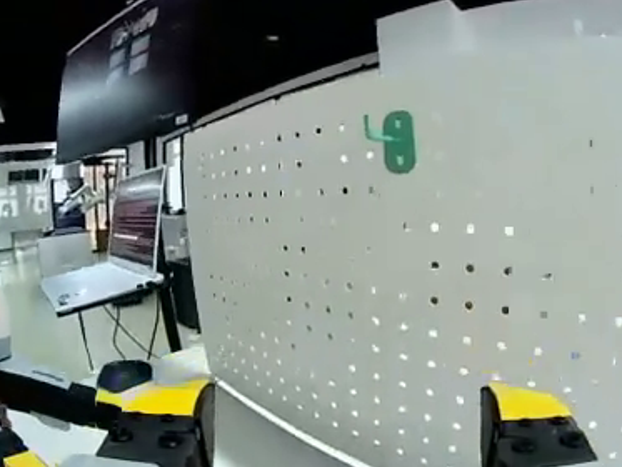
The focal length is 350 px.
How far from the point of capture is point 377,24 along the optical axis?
2.74 meters

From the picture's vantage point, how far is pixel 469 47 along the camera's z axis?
89.89 inches

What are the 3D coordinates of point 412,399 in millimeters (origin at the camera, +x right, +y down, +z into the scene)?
(80, 136, 256)

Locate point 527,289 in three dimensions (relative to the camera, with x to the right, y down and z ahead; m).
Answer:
(0.132, 0.035, 0.185)

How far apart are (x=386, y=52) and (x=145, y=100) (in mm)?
2640

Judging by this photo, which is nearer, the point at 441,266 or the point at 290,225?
the point at 441,266

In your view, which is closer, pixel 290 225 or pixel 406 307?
pixel 406 307

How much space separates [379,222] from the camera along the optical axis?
0.26 meters

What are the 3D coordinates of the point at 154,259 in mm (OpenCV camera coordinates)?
(-342, 57, 714)

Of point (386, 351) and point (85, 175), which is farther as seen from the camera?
point (85, 175)

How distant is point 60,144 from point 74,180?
169.14 inches

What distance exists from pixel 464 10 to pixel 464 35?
0.29 m

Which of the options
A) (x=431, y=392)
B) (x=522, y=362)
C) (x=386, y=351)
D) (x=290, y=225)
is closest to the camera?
(x=522, y=362)

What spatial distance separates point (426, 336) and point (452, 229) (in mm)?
82

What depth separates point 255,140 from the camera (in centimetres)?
35.3

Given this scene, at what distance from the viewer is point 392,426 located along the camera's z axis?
10.73 inches

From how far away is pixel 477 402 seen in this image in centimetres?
21.5

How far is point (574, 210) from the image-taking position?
160 mm

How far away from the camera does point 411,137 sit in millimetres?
230

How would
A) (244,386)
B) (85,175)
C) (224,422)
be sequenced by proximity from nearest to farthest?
(224,422) < (244,386) < (85,175)

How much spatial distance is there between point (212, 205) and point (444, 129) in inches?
11.97

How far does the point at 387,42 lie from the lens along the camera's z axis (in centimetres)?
269.5

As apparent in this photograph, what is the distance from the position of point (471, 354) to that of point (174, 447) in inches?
8.23
